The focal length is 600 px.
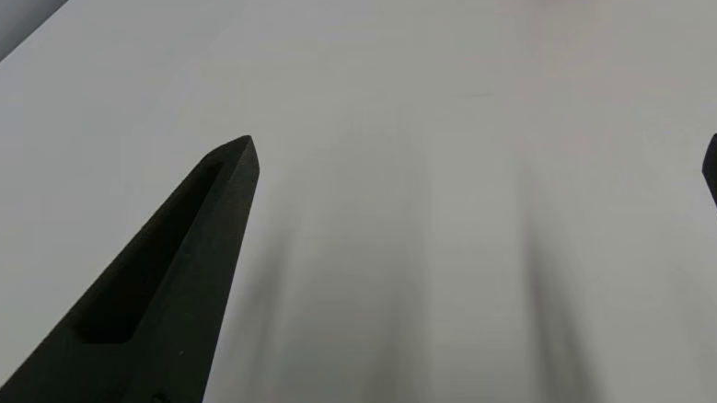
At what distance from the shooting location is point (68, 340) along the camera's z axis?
7.9cm

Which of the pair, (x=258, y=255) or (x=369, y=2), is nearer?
(x=258, y=255)

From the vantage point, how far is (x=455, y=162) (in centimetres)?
27.6

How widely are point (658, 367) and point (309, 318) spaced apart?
122 millimetres

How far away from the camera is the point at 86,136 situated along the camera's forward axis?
30.5cm

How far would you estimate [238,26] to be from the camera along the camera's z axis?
386 mm

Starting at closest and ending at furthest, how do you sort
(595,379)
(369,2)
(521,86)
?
(595,379)
(521,86)
(369,2)

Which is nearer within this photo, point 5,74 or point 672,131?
point 672,131

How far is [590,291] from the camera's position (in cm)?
21.6

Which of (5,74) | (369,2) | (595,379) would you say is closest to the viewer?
(595,379)

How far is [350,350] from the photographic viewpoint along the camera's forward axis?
20.6 centimetres

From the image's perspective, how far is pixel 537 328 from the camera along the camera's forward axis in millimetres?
206

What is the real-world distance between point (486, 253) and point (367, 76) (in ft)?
0.47

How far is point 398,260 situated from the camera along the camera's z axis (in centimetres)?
23.4

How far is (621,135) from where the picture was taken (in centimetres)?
28.4

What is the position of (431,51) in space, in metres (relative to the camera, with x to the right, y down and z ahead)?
(0.044, -0.091, 0.353)

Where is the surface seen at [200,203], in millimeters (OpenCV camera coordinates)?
(-26, 0, 106)

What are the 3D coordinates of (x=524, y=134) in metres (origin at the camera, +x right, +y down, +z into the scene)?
(0.083, -0.033, 0.289)

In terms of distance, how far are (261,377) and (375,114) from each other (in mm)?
152

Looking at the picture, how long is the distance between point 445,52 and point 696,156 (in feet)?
0.51

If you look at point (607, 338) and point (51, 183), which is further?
point (51, 183)

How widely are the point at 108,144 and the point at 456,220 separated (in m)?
0.17

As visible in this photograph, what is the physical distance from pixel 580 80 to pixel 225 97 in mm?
196
